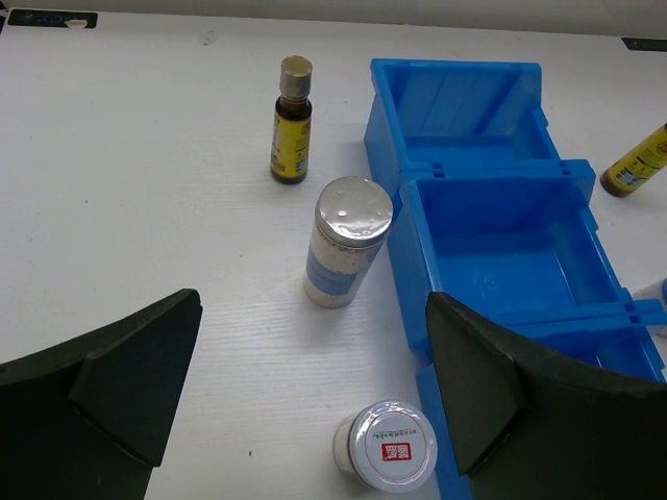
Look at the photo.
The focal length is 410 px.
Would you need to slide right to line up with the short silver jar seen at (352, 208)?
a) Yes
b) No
a
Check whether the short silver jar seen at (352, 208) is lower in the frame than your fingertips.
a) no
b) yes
a
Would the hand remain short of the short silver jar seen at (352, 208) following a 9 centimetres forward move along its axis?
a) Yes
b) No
a
